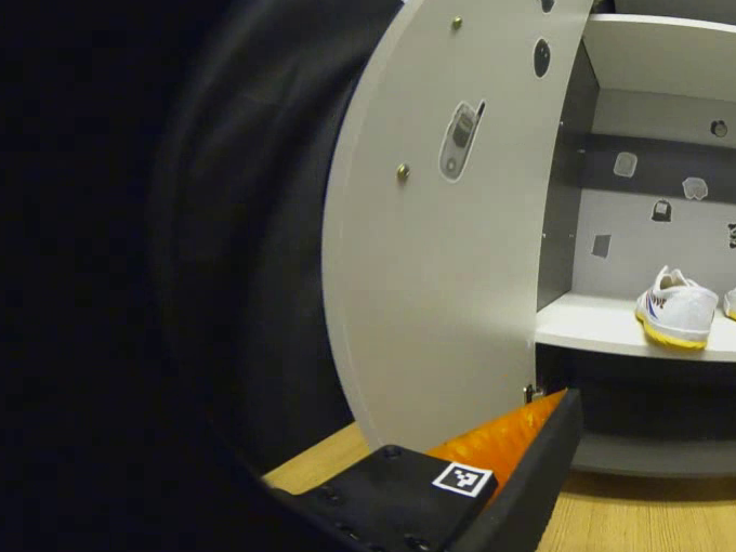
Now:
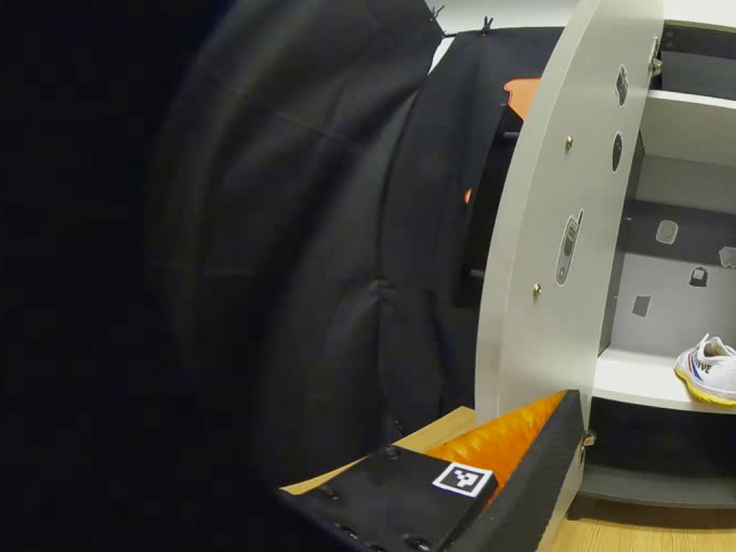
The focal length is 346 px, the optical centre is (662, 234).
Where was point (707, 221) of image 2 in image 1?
[669, 152]
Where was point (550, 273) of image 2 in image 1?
[430, 159]
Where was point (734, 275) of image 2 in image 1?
[700, 208]
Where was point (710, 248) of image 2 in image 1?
[673, 180]
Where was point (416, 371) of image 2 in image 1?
hidden
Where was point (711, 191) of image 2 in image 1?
[672, 121]
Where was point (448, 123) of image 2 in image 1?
hidden
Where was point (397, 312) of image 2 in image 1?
hidden
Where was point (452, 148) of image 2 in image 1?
hidden
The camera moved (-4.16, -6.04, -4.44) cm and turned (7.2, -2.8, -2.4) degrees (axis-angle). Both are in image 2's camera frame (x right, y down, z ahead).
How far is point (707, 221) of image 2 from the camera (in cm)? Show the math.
Same point in image 1: (669, 152)
Lens distortion: too large to triangulate
Depth by eye ≈ 69.1 cm
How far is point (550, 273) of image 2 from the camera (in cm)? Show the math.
Same point in image 1: (430, 159)
Lens distortion: too large to triangulate
Depth by eye ≈ 21.0 cm
